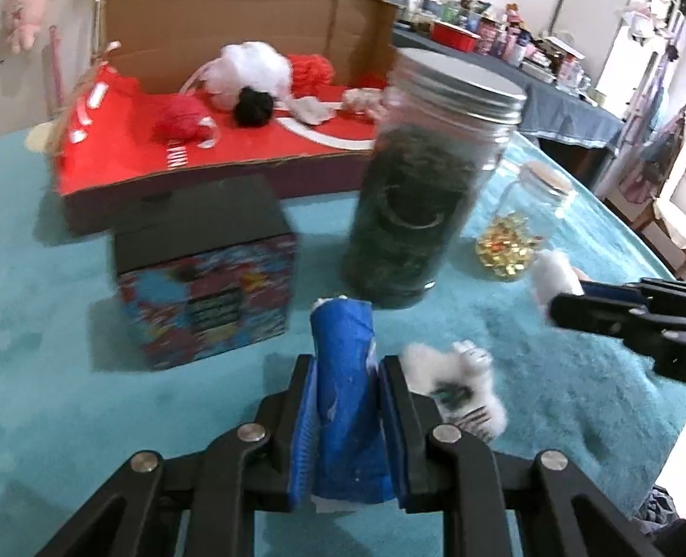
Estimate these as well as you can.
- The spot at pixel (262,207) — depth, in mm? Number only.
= 132
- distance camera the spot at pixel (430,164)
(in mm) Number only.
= 137
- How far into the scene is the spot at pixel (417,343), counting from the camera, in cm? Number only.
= 18.4
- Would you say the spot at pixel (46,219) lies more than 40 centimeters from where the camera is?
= no
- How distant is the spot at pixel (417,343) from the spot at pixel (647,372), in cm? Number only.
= 20.1
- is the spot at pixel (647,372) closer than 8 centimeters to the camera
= no
